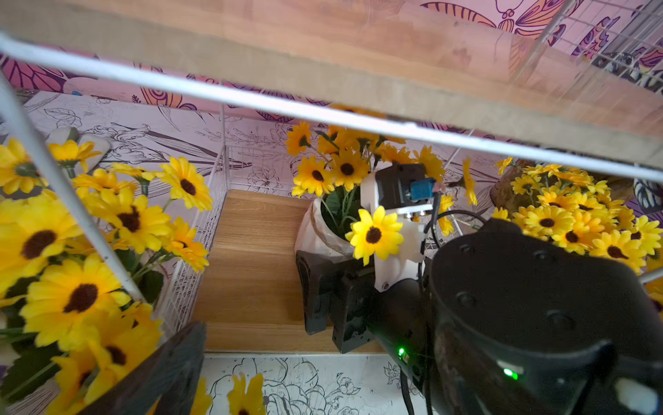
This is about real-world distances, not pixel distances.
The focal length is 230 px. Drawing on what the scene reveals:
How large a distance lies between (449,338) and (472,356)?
1.3cm

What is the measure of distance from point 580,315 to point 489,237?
41 mm

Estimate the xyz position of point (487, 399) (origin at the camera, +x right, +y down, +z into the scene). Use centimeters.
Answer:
(5.0, 5.5, 7.0)

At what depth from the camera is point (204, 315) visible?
0.230 meters

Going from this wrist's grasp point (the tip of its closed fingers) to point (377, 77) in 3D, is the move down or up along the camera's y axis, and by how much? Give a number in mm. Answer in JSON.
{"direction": "up", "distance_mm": 79}

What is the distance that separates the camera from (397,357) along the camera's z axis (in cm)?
16.6

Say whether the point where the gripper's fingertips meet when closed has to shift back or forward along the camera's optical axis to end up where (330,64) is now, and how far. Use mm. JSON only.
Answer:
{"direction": "back", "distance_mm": 40}

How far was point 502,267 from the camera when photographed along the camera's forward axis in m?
0.104

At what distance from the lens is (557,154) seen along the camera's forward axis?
0.235 feet

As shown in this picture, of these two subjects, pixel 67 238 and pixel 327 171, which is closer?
pixel 67 238

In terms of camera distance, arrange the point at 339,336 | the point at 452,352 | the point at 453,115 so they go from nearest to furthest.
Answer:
the point at 453,115 < the point at 452,352 < the point at 339,336

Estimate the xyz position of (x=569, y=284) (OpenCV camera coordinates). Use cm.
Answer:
(9.7, 3.0, 9.0)

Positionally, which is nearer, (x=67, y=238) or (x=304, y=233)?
(x=67, y=238)

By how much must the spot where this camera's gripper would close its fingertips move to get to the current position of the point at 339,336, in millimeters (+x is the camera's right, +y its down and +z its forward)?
(15, 54, 98)

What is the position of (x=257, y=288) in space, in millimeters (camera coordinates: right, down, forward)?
(-70, 88, 254)

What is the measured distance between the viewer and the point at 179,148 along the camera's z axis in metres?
0.377

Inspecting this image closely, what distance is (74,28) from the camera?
47mm

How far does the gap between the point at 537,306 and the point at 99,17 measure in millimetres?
152

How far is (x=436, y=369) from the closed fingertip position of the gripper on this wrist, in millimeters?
93

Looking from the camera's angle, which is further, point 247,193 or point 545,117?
point 247,193

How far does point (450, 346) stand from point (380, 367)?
0.192 metres

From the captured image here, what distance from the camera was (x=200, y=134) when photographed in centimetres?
40.9

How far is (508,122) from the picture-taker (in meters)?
0.065

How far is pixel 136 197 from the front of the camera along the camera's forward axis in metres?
0.134

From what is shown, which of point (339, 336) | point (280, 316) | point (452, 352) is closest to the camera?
point (452, 352)

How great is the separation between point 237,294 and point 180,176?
14.2 centimetres

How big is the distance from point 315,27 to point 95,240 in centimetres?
10.9
